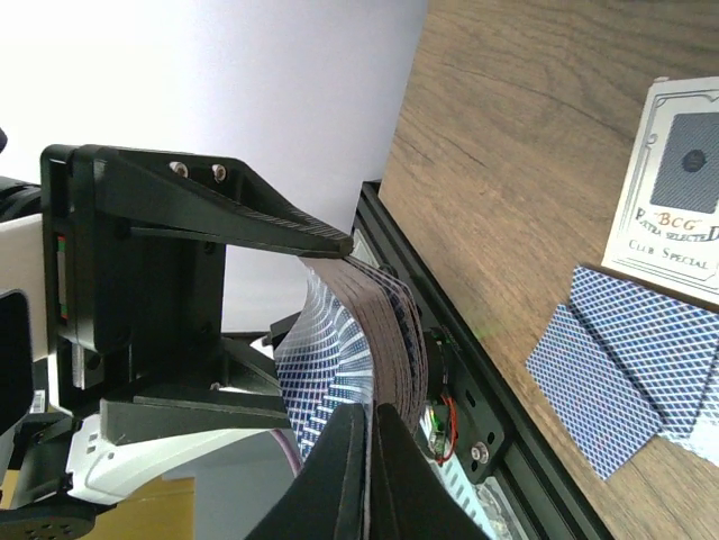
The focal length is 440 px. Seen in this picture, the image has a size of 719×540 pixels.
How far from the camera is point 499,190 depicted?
1.104ft

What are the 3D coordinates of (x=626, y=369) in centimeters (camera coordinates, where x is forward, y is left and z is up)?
(23.1, -14.3, -5.3)

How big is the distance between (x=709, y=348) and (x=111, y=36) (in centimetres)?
55.3

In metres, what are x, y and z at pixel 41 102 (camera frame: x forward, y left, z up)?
(0.465, 0.339, 0.179)

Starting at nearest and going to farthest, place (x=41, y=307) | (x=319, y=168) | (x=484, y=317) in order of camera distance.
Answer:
(x=41, y=307), (x=484, y=317), (x=319, y=168)

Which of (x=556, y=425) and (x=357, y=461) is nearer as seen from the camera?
(x=357, y=461)

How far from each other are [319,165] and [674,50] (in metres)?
0.435

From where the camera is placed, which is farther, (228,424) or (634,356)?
(634,356)

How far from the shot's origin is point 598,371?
9.71 inches

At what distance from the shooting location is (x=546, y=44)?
0.293 metres

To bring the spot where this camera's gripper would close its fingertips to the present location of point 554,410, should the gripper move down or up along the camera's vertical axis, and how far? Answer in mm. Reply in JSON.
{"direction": "down", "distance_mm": 56}

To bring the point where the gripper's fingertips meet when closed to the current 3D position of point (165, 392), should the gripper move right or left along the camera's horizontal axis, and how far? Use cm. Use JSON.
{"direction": "left", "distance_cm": 7.1}

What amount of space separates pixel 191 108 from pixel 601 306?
0.470 meters

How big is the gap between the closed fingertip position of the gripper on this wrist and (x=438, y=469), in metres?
0.355

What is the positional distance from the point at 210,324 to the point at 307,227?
8.0cm

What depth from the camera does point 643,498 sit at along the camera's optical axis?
0.732ft

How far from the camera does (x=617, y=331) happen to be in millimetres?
237

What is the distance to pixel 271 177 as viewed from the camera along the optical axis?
58.6 cm

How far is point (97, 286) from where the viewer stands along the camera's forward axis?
14.4 cm

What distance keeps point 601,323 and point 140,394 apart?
23.5cm

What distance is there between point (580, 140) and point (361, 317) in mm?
231

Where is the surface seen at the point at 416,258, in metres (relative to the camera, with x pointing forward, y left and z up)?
(0.467, -0.063, 0.012)

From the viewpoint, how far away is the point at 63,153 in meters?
0.141

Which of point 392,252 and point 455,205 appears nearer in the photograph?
point 455,205

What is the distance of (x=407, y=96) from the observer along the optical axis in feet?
1.605

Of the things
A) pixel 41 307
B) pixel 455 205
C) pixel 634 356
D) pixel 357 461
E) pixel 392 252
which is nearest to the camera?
pixel 357 461

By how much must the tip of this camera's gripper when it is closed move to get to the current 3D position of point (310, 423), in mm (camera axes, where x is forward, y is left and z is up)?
(30, 15, -9)
